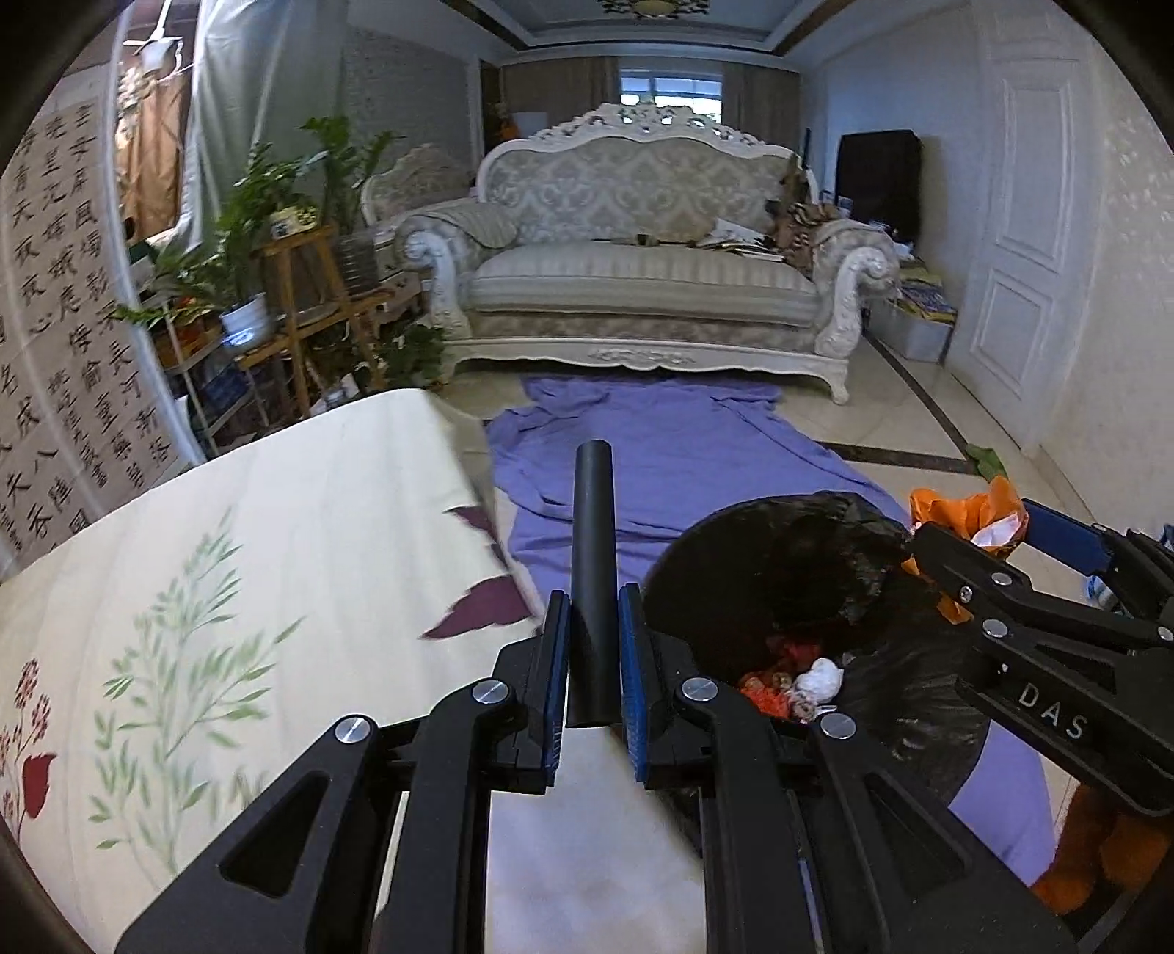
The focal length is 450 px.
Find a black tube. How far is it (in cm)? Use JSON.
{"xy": [593, 558], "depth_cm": 13.1}
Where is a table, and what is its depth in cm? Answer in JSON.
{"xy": [243, 558], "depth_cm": 21.5}
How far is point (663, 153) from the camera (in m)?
1.630
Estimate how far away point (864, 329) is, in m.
2.283
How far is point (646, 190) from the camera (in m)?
1.689
